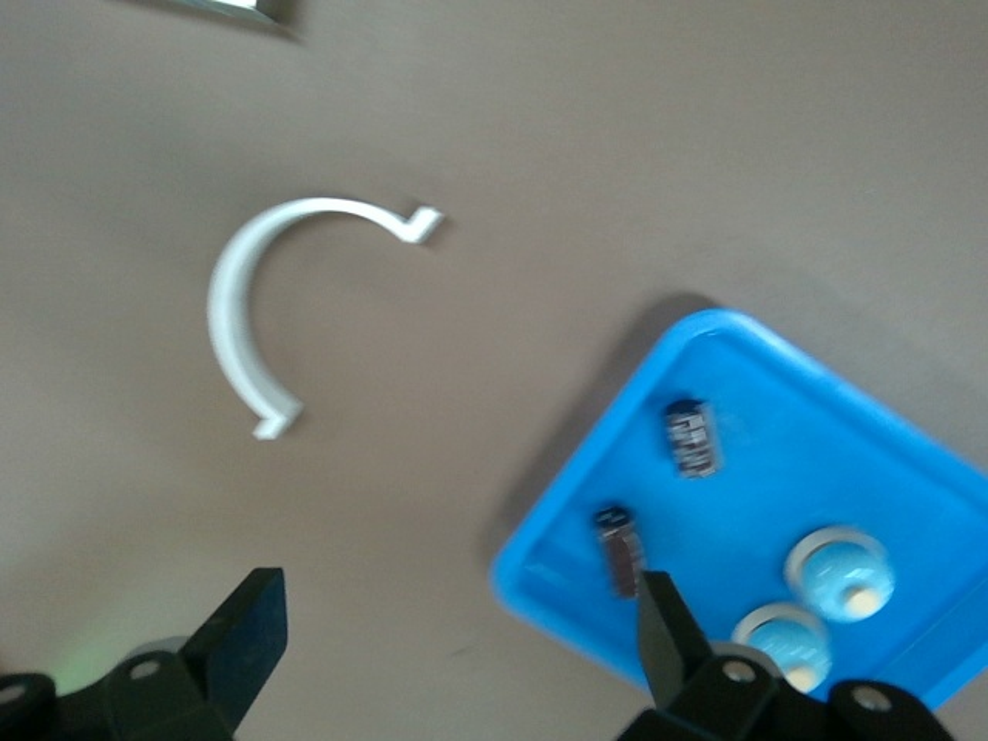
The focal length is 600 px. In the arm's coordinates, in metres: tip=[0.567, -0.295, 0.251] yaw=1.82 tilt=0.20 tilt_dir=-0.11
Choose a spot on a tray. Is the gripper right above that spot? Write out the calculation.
Tray: pixel (803, 465)
Spot straight below the gripper: (509, 365)
Error right in the picture ≈ 0.204 m
Error up in the picture ≈ -0.073 m
Picture right, in the arm's axes = (cos(yaw), sin(yaw)) = (cos(1.82), sin(1.82)) = (-0.247, 0.969)
Picture up, in the arm's axes = (-sin(yaw), cos(yaw)) = (-0.969, -0.247)
Move = error right * picture right + error up * picture up = 0.204 * (-0.247, 0.969) + (-0.073) * (-0.969, -0.247) = (0.020, 0.216) m
Target = tip + move = (0.567, -0.295) + (0.020, 0.216) = (0.587, -0.079) m
Distance to move = sqrt(0.020^2 + 0.216^2) = 0.217 m
Lined up (within 0.02 m)? 0.217 >= 0.02, so no
